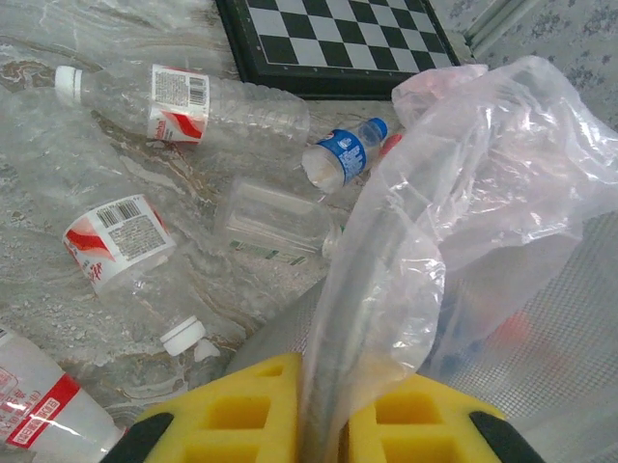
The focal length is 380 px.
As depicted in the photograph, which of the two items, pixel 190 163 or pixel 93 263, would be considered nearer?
pixel 93 263

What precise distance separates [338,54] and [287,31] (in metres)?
0.07

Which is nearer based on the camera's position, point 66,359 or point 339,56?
point 66,359

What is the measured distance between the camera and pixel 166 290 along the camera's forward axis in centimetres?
32.1

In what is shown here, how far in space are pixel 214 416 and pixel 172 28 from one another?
470mm

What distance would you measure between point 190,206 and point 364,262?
32.0 cm

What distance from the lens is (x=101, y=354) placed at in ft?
0.96

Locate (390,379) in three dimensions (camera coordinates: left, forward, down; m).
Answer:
(-0.015, 0.072, 0.028)

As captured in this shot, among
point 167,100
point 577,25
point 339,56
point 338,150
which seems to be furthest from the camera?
point 577,25

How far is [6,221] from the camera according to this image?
295 millimetres

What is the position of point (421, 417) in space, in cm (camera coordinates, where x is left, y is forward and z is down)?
(-2.0, 6.9, 3.4)

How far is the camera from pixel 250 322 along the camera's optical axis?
13.82 inches

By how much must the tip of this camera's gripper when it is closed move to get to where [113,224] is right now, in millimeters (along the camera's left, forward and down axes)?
(145, 177, -41)

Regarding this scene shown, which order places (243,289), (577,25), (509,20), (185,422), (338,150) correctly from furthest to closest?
(509,20) → (577,25) → (338,150) → (243,289) → (185,422)

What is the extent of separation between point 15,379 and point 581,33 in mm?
844

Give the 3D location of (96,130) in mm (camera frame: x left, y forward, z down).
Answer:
(178, 307, -83)

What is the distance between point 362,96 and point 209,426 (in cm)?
50.9

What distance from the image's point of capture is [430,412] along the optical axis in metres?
0.07

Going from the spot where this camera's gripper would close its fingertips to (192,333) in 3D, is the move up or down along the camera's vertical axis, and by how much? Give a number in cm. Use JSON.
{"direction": "down", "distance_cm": 4.2}

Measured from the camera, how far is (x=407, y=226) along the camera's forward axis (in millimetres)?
76

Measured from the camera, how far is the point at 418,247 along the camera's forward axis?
7.5 centimetres

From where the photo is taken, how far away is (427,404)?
6.8cm

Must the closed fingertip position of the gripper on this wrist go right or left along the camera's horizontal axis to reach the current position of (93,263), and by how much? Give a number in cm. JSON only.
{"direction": "left", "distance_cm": 15.8}

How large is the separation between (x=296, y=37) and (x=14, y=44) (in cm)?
28.4

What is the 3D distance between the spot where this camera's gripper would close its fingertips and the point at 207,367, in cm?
25.9

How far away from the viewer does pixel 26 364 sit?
23.4cm
